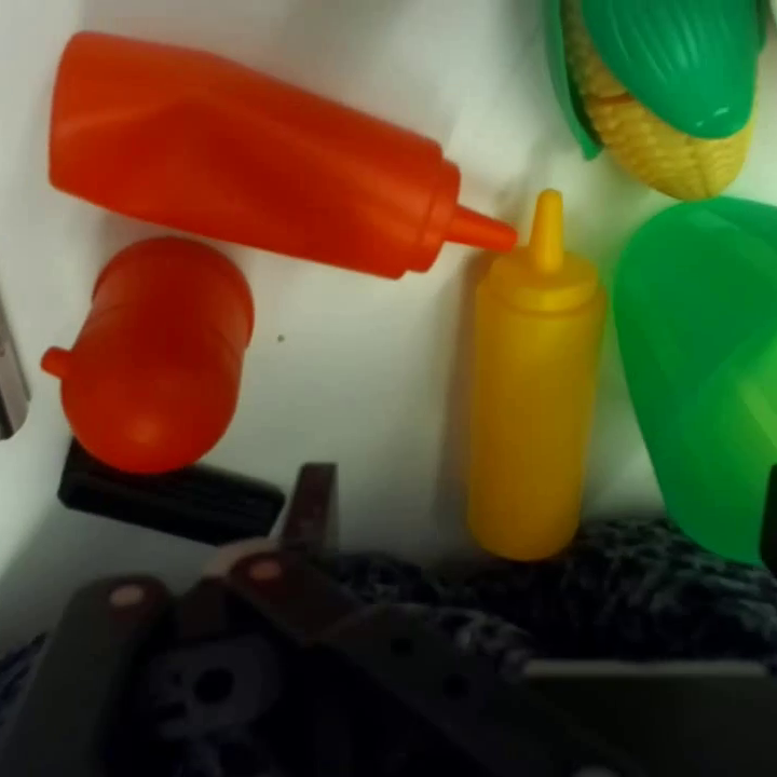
Query: Given the red sauce bottle at (250, 162), is the yellow bottle at (531, 421) left or right of it in the image?
Result: Right
Query: Relative to the yellow bottle at (531, 421), is the red sauce bottle at (250, 162) up or down in the image?
Result: Up
Query: In this gripper camera view, is the red sauce bottle at (250, 162) narrow enough to fit between fingers that open to 4.7 cm? (yes/no)
Result: Yes
